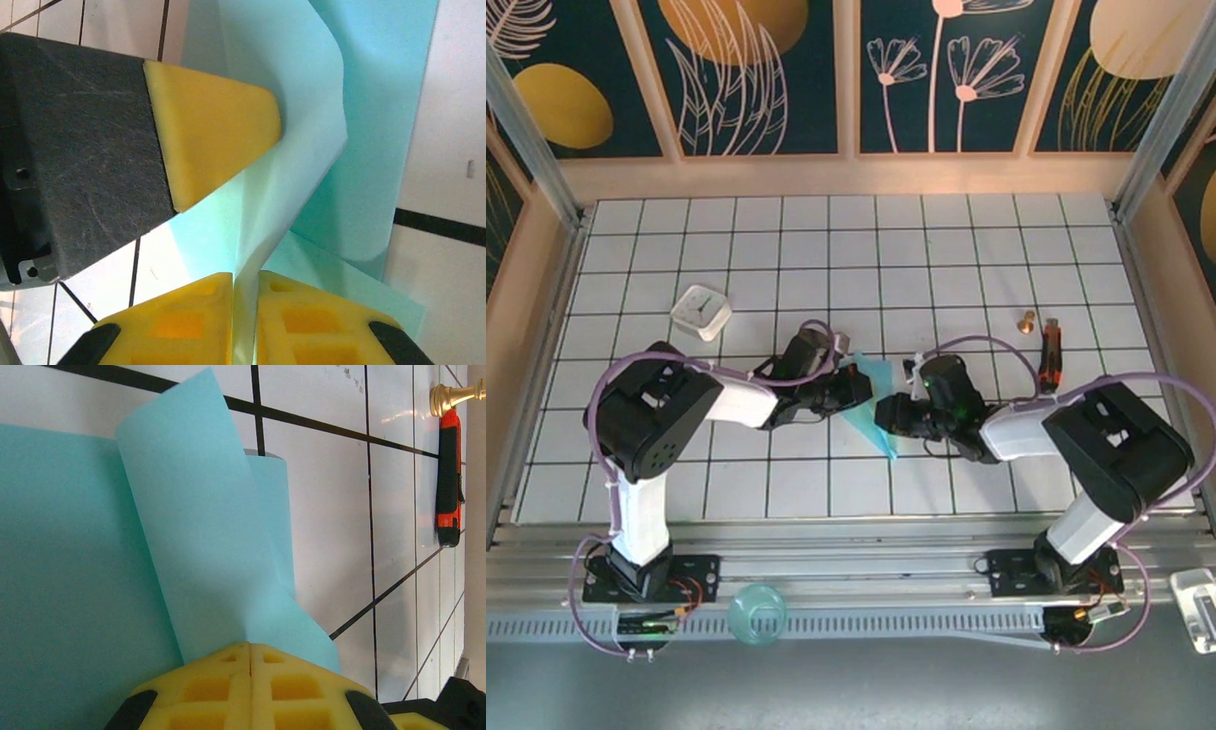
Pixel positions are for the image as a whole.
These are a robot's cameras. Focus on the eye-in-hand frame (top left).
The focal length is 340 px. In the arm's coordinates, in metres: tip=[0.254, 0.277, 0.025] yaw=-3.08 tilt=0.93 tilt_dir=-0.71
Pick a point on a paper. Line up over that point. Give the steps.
Paper: at (302, 153)
Where the gripper would land: (275, 280)
Gap right in the picture ≈ 0.013 m
Gap up in the picture ≈ 0.037 m
Picture right, in the arm's axes = (cos(yaw), sin(yaw)) = (cos(-3.08), sin(-3.08)) = (-0.998, -0.062)
Picture up, in the arm's axes = (-sin(yaw), cos(yaw)) = (0.062, -0.998)
Move = gap right × picture right + gap up × picture up = 0.013 × (-0.998, -0.062) + 0.037 × (0.062, -0.998) = (-0.011, -0.038) m
New position = tip + move = (0.254, 0.277) + (-0.011, -0.038) = (0.243, 0.239) m
Length of the move = √((-0.011)² + (-0.038)²) = 0.040 m
Lined up to begin with (within 0.02 m)? 0.040 ≥ 0.02, so no
